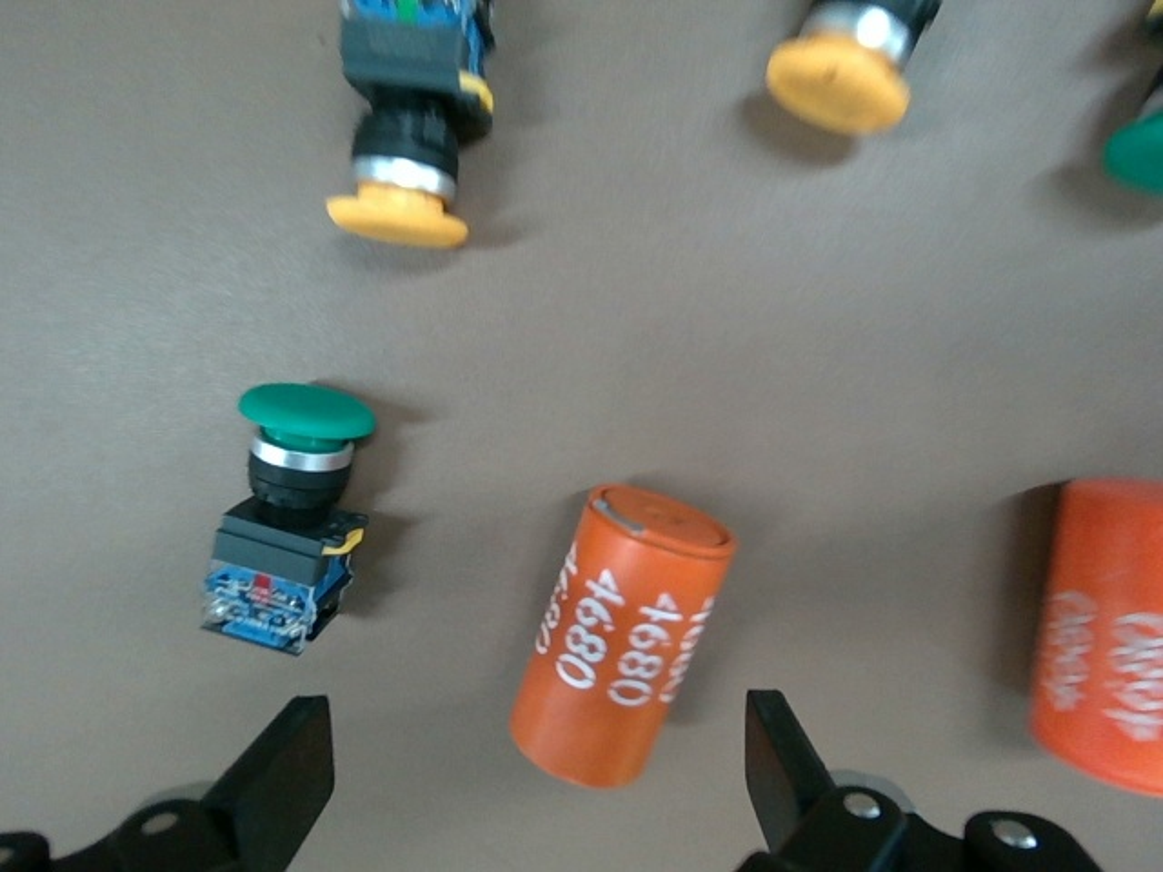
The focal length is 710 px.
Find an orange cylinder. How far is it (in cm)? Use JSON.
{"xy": [647, 562], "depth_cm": 19.0}
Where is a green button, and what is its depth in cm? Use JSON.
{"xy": [1133, 158], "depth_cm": 19.1}
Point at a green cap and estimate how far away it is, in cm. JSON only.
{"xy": [313, 418], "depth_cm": 19.9}
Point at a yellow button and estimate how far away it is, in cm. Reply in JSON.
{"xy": [842, 86], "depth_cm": 17.8}
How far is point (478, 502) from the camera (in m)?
0.23
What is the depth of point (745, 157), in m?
0.21
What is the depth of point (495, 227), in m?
0.21
